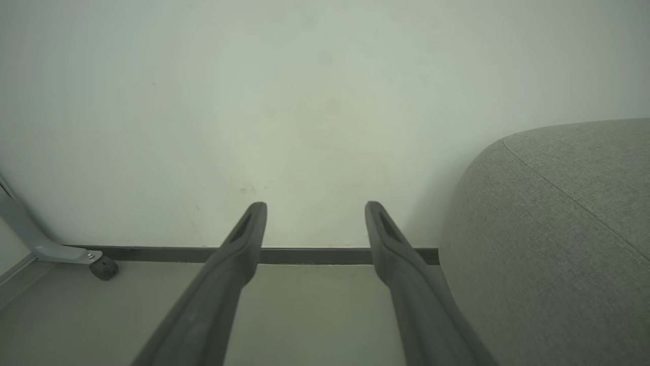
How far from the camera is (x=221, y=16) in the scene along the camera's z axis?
0.324 metres

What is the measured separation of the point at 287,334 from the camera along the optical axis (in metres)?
0.442

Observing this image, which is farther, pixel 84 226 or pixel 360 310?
pixel 84 226

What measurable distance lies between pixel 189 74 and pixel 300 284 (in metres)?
0.428

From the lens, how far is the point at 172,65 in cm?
36.6

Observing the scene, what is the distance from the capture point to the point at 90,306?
528 mm

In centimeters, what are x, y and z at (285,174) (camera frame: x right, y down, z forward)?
(-7.4, -5.0, 45.2)

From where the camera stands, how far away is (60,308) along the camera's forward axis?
529 millimetres

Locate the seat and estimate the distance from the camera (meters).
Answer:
(559,214), 0.195 meters

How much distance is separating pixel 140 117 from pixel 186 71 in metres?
0.130

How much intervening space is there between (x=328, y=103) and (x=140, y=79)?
30.2cm

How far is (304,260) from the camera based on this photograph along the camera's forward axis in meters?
0.564

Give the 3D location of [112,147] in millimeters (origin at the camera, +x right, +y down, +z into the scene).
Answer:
(-405, -104, 458)

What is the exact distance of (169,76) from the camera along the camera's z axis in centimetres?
37.5

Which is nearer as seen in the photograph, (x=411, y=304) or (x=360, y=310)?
(x=411, y=304)

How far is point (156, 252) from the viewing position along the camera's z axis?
2.001 feet

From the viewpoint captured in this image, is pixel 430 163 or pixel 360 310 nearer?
pixel 430 163

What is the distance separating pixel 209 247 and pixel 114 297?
23.8 cm
